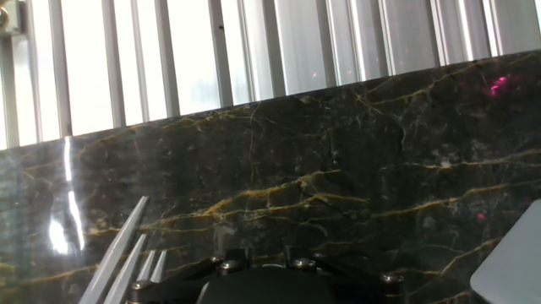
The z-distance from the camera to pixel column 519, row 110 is 10.9in.
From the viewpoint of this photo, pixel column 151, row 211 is 10.8in away.
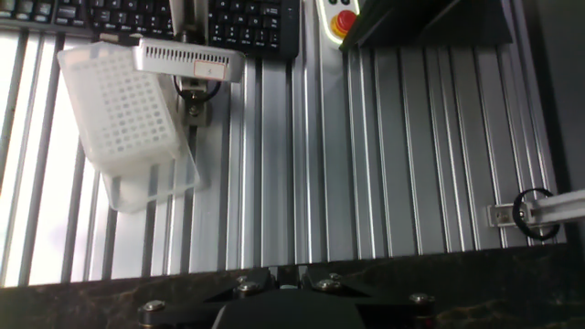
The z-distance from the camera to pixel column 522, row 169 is 22.6in.
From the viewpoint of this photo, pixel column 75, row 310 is 16.6in away.
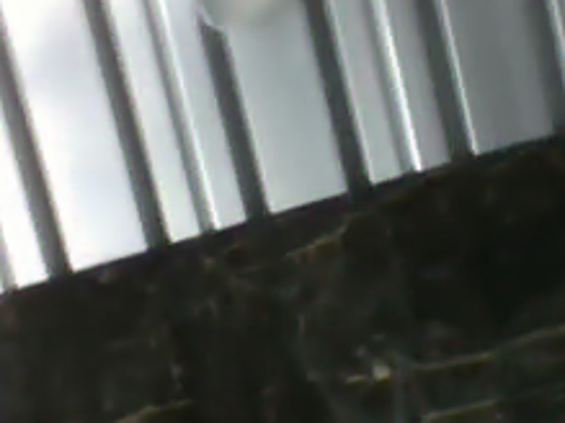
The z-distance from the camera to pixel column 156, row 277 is 17.7in.
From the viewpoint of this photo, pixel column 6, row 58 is 17.1in away.
